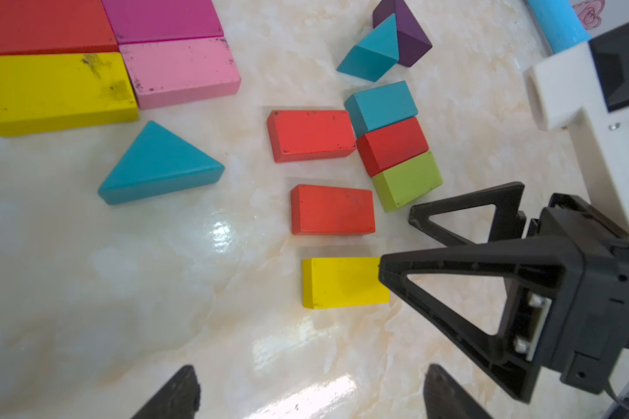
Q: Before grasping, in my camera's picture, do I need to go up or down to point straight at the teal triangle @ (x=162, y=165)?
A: Up
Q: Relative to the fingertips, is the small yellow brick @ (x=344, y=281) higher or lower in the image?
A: Higher
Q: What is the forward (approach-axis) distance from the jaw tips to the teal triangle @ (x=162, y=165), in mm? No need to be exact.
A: ~73 mm
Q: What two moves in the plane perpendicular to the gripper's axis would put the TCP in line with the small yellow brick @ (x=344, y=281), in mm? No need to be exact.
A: 20 mm right and 31 mm down
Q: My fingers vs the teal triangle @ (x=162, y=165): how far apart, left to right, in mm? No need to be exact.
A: 72 mm left
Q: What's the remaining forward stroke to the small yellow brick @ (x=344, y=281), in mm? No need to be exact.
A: ~89 mm
